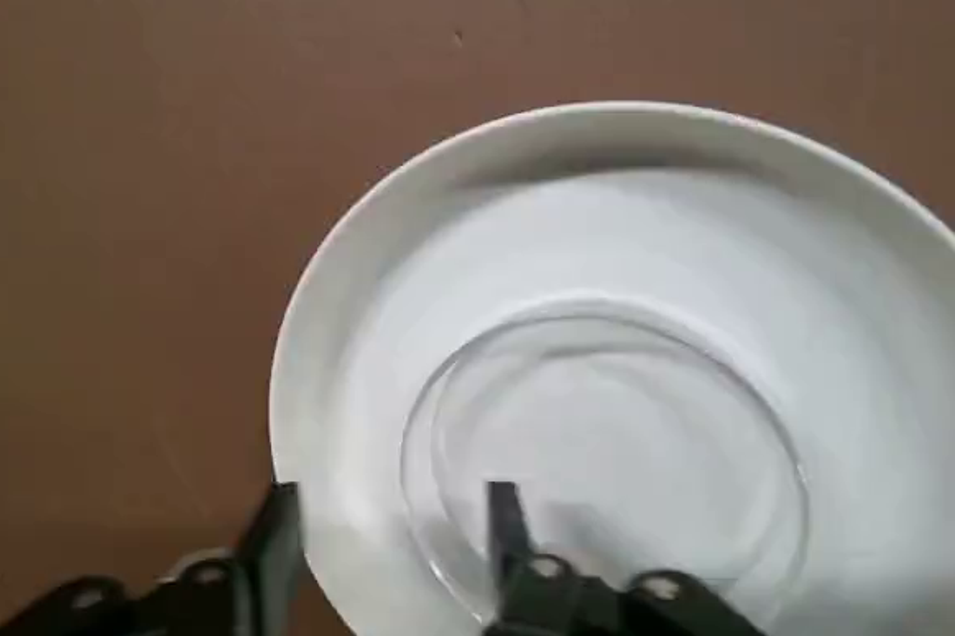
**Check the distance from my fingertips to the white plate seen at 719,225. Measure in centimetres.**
10.3

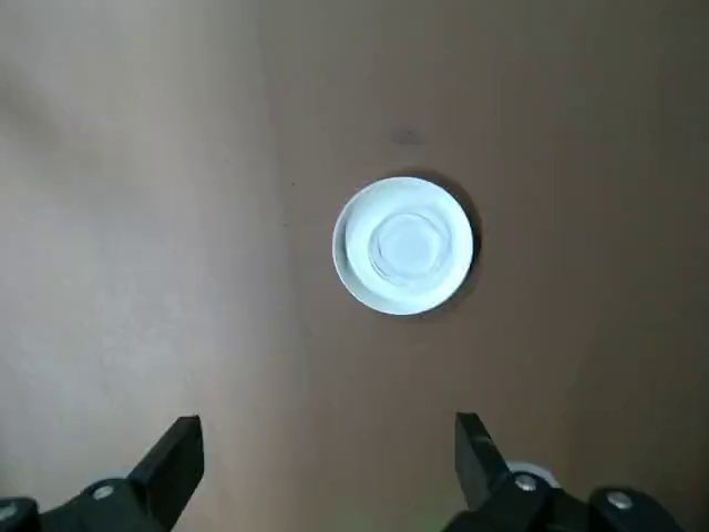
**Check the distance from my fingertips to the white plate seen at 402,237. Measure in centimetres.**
43.9

